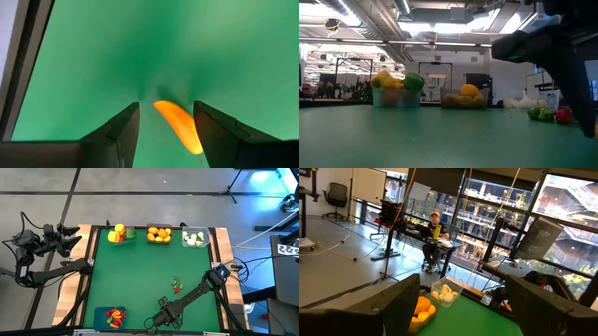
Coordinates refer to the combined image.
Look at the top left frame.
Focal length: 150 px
### How far does the orange carrot located at (179, 126) sit from the gripper fingertips? Tell me briefly.
Estimated at 1.7cm.

